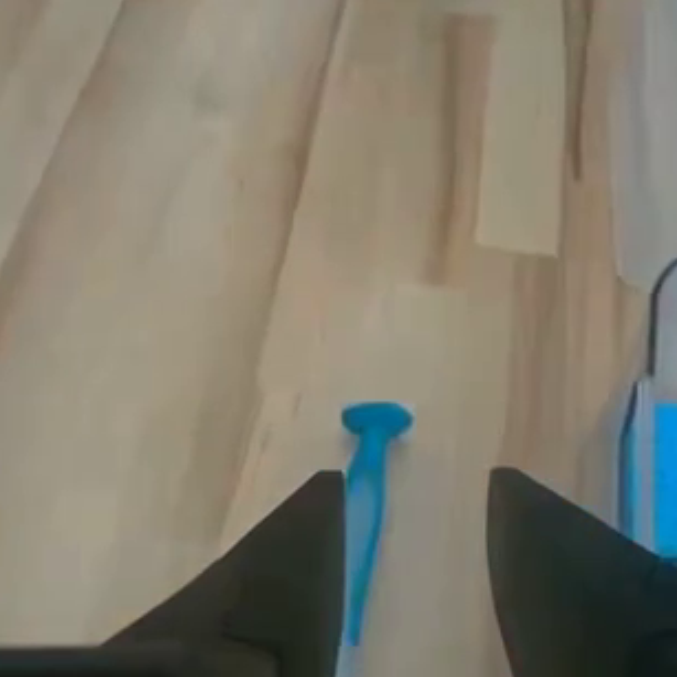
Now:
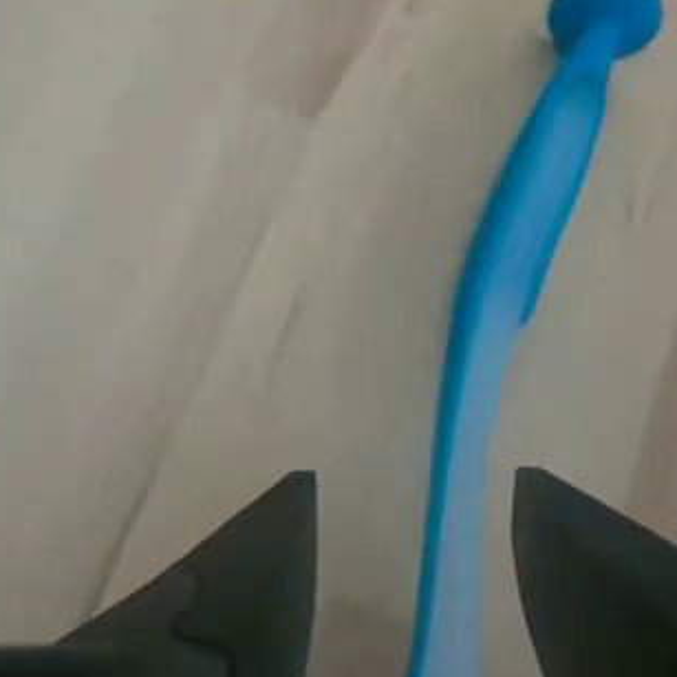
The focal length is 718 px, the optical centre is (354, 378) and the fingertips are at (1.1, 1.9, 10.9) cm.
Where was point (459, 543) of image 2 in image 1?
out of view
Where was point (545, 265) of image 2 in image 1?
[362, 596]
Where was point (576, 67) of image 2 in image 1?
[362, 456]
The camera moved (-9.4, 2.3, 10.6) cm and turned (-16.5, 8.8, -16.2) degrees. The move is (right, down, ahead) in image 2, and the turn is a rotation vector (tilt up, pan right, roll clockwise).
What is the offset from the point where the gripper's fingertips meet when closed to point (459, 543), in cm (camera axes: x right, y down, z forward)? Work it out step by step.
Same point in image 1: out of view, so can't triangulate
Depth by eye ≈ 15.8 cm
Right of the camera = (x − centre x) × depth ÷ focal length = (459 − 354) × 15.8 ÷ 718 = 2.3 cm
Down from the camera = (y − centre y) × depth ÷ focal length = (543 − 378) × 15.8 ÷ 718 = 3.6 cm
From the fingertips = (right, down, depth) − fingertips = (2.3, 3.6, 15.8) − (1.1, 1.9, 10.9) = (1.2, 1.7, 4.9) cm
Between the fingers? no
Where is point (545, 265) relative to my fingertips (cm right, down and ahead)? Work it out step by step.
Same point in image 1: (362, 596)
Lens distortion: small
With the camera's turn undone = (362, 596) rotated by (16.5, -8.8, 16.2) degrees = (223, 365)
Disparity in x = 223 − 545 = -322 px
Pixels from centre = 223 − 354 = -131 px
Depth = (focal length × move right − pixels from centre × move ahead) ÷ disparity = (718 × (-9.4) − (-131) × 10.6) ÷ (-322) = (-6749.2 − (-1388.6)) ÷ (-322) = -5360.6 ÷ (-322) = 16.6 cm
Right of the camera = (x − centre x) × depth ÷ focal length = (545 − 354) × 16.6 ÷ 718 = 4.4 cm
Down from the camera = (y − centre y) × depth ÷ focal length = (265 − 378) × 16.6 ÷ 718 = -2.6 cm
From the fingertips = (right, down, depth) − fingertips = (4.4, -2.6, 16.6) − (1.1, 1.9, 10.9) = (3.3, -4.5, 5.7) cm
Between the fingers? no
